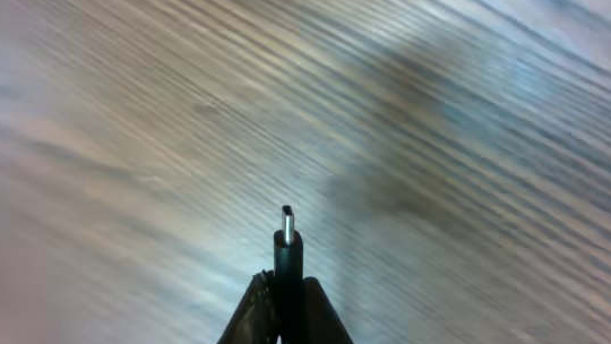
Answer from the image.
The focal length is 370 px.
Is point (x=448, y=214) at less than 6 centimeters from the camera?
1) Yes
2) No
2
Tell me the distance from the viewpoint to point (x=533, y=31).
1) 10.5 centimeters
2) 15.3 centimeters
1
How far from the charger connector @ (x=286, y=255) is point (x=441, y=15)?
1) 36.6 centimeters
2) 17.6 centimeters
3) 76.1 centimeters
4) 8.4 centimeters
4
